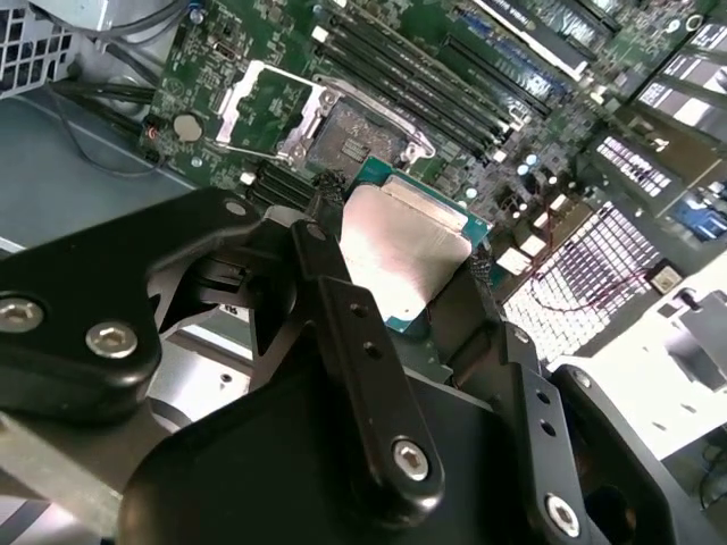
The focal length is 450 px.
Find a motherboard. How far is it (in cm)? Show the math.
Location: (478, 97)
Edges: (150, 114), (612, 114)
Size in pixels = 612 − 150 = 462 px
Real size ≈ 30.7 cm
Distance = focal length × real size ÷ size in pixels = 450 × 30.7 ÷ 462 = 29.9 cm
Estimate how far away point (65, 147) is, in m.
0.305
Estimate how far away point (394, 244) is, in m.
0.144
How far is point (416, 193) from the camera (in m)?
0.135
